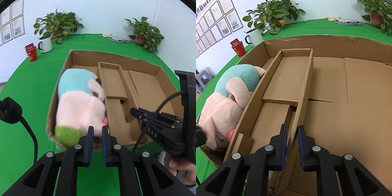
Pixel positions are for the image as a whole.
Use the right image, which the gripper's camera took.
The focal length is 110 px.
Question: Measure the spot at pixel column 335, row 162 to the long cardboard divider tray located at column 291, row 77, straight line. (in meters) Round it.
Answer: roughly 0.15 meters

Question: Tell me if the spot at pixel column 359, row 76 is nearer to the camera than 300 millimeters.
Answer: yes

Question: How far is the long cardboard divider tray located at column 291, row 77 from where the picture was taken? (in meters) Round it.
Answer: 0.18 meters.

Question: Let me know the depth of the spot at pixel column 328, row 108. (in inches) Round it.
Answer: It's about 7 inches away.

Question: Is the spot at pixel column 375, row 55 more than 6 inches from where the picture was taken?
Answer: yes

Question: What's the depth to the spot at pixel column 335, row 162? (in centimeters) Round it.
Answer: The depth is 6 centimeters.

